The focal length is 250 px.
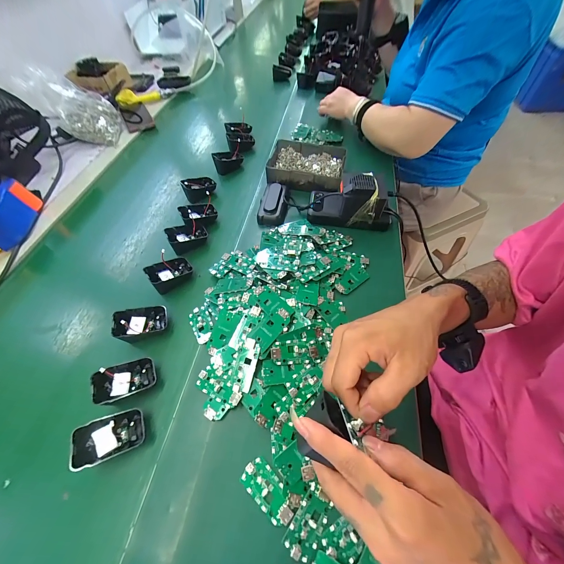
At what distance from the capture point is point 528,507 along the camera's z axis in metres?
0.266

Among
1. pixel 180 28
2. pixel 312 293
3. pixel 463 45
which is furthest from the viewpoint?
pixel 180 28

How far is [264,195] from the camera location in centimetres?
51.9

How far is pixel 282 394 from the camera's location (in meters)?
0.313

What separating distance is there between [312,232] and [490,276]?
0.265 meters

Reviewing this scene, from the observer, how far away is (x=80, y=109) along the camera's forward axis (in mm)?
692

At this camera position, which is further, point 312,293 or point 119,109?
point 119,109

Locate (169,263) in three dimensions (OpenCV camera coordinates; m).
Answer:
(-0.191, -0.031, 0.436)

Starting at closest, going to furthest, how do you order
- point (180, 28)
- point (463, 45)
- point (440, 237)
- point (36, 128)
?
point (463, 45) → point (36, 128) → point (440, 237) → point (180, 28)

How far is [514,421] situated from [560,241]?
0.716 ft

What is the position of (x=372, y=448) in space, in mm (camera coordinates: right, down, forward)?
(69, 127, 193)

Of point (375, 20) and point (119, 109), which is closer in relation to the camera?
point (375, 20)

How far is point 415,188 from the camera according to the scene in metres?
0.699

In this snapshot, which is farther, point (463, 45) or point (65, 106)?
point (65, 106)

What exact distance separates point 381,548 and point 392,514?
2.7 centimetres

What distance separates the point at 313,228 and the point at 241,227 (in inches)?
5.67

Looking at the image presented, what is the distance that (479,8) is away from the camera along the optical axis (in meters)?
0.450

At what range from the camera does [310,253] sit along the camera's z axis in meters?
0.423

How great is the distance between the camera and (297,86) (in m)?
0.841

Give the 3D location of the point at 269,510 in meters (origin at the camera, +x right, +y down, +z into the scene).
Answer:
(-0.013, 0.239, 0.265)

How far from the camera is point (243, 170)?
2.026 ft

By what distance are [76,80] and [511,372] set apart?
4.369ft

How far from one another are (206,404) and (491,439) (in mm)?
364
